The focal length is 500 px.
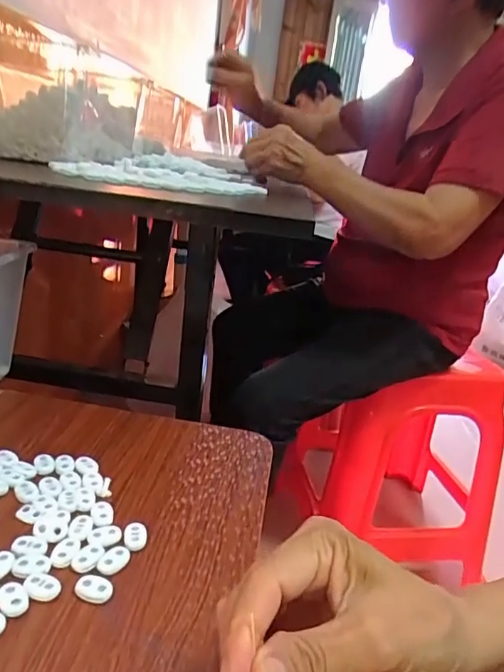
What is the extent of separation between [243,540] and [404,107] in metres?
0.773

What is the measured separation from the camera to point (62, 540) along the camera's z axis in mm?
339

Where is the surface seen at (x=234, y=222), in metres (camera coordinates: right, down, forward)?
(-0.016, -0.103, 0.453)

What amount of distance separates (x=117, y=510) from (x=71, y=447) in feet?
0.313

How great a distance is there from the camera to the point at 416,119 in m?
0.835

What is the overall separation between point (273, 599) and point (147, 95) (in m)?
1.051

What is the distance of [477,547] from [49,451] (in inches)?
34.44

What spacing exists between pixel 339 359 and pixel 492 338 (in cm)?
148.5

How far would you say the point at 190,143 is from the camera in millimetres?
2477

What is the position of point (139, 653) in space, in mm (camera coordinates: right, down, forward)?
(-63, 176, 277)

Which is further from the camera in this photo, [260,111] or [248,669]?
[260,111]

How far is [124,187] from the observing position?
534 mm

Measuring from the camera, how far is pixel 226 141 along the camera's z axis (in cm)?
258.3

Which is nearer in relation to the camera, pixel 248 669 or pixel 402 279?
pixel 248 669

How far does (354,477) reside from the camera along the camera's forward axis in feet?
3.023

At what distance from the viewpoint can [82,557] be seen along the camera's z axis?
325 millimetres

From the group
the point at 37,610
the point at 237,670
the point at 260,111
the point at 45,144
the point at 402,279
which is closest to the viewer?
the point at 237,670

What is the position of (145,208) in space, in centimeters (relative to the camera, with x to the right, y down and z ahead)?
(-9.6, -11.6, 45.2)

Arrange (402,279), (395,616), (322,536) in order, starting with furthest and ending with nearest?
1. (402,279)
2. (322,536)
3. (395,616)

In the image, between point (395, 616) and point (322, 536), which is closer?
point (395, 616)

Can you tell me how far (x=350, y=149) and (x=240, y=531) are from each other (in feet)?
2.830

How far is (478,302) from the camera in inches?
33.85

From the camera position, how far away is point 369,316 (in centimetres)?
86.3
